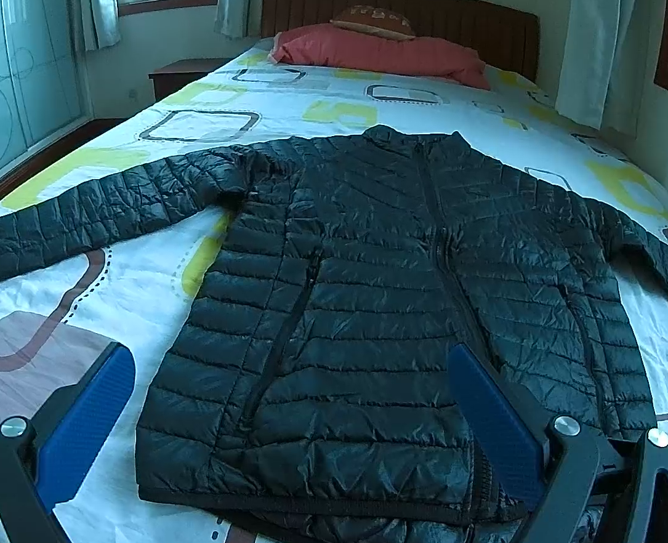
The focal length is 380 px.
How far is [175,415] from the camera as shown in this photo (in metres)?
0.256

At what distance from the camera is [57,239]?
1.323ft

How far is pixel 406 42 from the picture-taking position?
1381mm

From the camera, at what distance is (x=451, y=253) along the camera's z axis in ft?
1.511

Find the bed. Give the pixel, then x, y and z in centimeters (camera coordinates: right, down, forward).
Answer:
(4, 317), at (-37.0, 6.2, 31.1)

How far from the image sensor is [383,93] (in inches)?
42.96

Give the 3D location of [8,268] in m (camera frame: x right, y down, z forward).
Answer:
(-0.422, 0.006, 0.365)

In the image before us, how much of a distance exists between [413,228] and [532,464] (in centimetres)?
43.5

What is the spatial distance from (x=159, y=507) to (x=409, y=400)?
20.3cm

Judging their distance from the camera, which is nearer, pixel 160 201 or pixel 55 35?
pixel 160 201

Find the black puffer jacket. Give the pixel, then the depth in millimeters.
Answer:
(391, 311), 366 millimeters

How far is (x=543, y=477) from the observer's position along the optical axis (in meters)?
0.063

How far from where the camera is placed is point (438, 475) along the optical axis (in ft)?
0.729

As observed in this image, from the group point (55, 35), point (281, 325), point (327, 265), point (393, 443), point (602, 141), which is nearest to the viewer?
point (393, 443)

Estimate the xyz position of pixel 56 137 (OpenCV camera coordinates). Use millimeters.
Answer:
(-1802, -859, 1903)

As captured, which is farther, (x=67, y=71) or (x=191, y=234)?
(x=67, y=71)

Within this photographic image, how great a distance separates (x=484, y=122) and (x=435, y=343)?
0.856m

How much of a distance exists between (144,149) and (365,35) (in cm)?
117.5

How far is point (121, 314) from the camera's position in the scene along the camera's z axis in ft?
1.139
